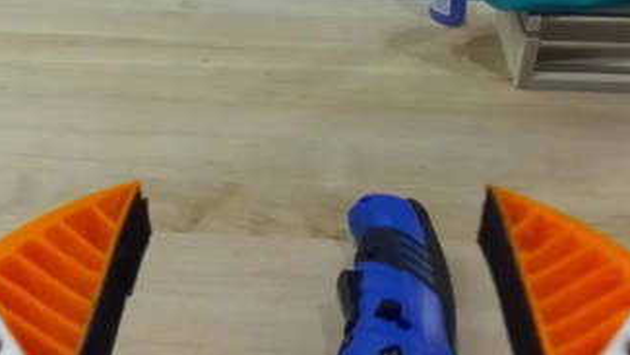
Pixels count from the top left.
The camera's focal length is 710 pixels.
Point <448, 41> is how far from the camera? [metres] 0.585 m.
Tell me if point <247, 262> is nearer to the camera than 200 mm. No.
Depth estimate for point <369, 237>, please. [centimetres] 36.0 cm.
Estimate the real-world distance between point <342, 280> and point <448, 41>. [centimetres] 30.7 cm.
